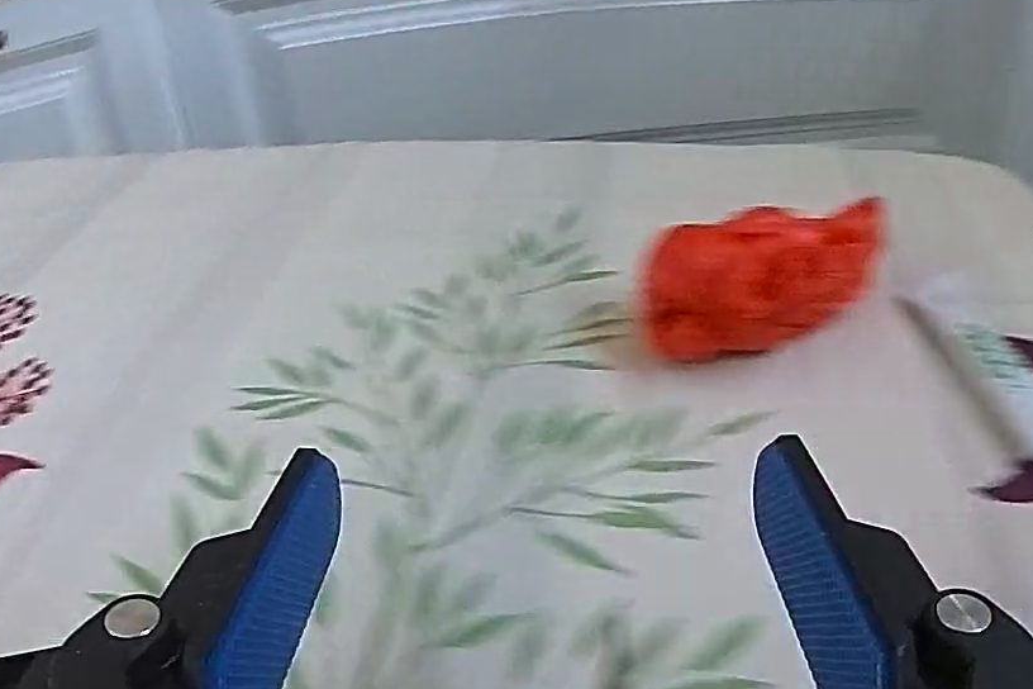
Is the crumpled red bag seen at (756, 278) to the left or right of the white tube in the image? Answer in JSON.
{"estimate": "left"}
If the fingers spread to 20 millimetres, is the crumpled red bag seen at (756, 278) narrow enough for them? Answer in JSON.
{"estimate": false}
